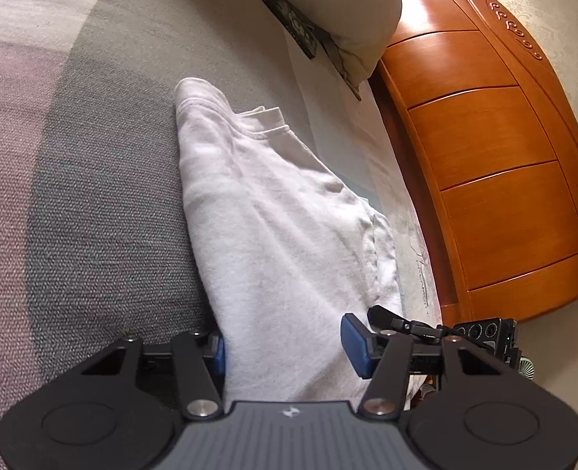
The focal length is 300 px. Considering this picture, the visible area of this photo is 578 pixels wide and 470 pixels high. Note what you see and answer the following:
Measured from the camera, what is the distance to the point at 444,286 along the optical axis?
0.661m

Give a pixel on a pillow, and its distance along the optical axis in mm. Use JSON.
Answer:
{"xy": [343, 19], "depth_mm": 441}

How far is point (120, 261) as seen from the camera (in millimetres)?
108

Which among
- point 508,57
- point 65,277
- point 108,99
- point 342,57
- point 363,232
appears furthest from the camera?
point 508,57

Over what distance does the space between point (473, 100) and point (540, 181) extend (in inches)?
11.44

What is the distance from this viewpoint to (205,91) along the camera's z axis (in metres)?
0.145

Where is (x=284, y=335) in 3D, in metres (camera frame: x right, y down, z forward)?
(-0.002, 0.048, 0.139)

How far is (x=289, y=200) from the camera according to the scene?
189 millimetres

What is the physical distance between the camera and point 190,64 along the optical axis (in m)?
0.177

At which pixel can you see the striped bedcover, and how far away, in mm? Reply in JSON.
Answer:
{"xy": [91, 201], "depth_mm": 102}

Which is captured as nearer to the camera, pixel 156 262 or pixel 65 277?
pixel 65 277

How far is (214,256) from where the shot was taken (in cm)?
12.4

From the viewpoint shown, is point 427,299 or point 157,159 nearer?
point 157,159

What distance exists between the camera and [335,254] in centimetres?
21.3

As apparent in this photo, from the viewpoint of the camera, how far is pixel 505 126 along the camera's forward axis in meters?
0.631

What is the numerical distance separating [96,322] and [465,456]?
0.386 ft

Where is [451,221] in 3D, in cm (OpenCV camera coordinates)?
(40.5, -3.8, 67.6)

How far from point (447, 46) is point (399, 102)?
0.297 metres

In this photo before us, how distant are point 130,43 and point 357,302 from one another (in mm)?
244

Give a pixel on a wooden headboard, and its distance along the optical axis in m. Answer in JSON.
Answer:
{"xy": [496, 169], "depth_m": 0.631}

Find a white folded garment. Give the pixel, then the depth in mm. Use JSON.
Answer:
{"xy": [277, 234], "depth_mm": 168}
